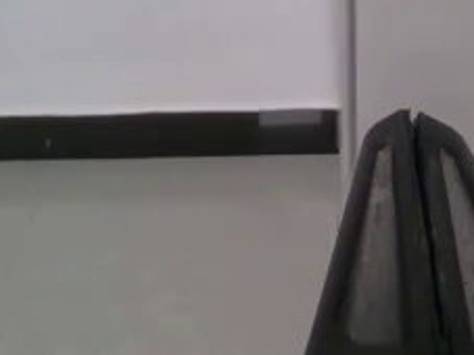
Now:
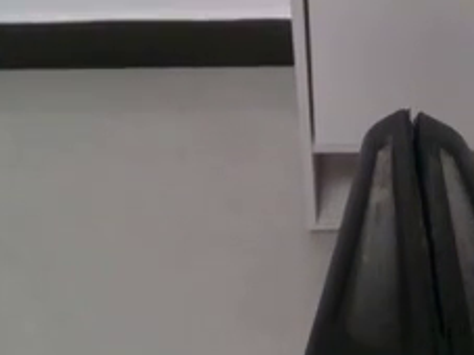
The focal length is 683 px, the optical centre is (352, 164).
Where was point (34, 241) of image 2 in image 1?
[86, 317]
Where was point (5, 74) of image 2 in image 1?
[59, 163]
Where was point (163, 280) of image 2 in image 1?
[211, 353]
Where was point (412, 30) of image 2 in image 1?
[450, 107]
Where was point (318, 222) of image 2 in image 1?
hidden
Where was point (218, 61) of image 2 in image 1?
[257, 149]
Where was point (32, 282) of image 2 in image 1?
out of view
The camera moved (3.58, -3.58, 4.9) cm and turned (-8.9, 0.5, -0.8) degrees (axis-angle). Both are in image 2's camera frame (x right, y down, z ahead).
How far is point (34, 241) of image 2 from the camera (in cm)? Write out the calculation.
Same point in image 1: (86, 317)
Lens distortion: small
Without the rotation = (86, 317) rotated by (8.9, -0.5, 0.8) degrees = (84, 205)
Parallax in x = 84 − 34 = 50 px
Pixels from centre = 84 − 352 = -268 px
Depth = (focal length × move right − pixels from centre × move ahead) ÷ parallax = (683 × 3.58 − (-268) × 4.9) ÷ 50 = (2445.14 − (-1313.2)) ÷ 50 = 3758.34 ÷ 50 = 75.2 cm
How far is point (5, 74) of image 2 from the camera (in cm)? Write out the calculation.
Same point in image 1: (59, 163)
Lens distortion: small
Without the rotation = (59, 163) rotated by (8.9, -0.5, 0.8) degrees = (49, 52)
Parallax in x = 49 − 5 = 44 px
Pixels from centre = 49 − 352 = -303 px
Depth = (focal length × move right − pixels from centre × move ahead) ÷ parallax = (683 × 3.58 − (-303) × 4.9) ÷ 44 = (2445.14 − (-1484.7)) ÷ 44 = 3929.84 ÷ 44 = 89.3 cm
